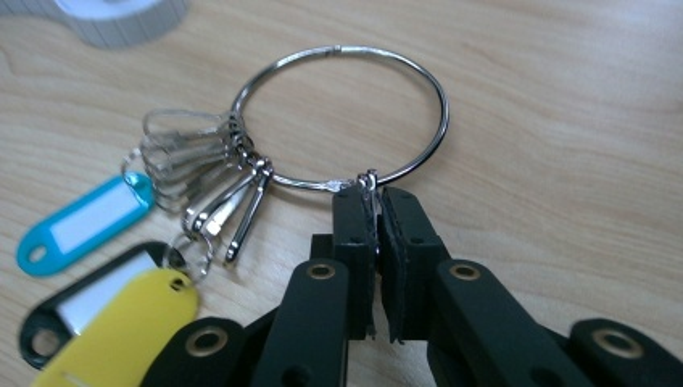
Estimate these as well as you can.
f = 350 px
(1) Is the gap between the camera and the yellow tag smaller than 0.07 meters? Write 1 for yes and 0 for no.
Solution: 0
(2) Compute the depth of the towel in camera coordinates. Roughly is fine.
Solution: Not in the image.
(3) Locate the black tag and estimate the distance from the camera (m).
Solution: 73,310, 0.10 meters
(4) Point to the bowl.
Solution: Bowl not visible.
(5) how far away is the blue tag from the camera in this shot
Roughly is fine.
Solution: 0.12 meters.
